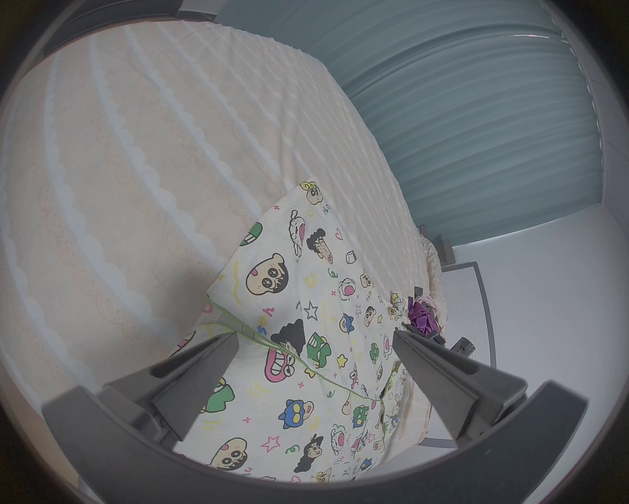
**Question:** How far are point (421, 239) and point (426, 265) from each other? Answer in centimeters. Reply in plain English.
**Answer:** From point (421, 239) to point (426, 265) it is 31.4 centimeters.

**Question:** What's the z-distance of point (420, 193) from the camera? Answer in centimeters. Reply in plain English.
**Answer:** From the lens, point (420, 193) is about 131.6 centimeters away.

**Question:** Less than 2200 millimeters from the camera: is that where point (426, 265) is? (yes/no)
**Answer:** Yes

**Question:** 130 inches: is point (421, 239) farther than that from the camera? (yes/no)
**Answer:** No

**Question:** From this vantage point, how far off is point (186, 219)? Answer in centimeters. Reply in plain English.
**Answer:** From where the picture was taken, point (186, 219) is about 13.4 centimeters away.

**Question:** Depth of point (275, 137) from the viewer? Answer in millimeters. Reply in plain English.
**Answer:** Along the camera's viewing axis, point (275, 137) is 249 millimeters out.

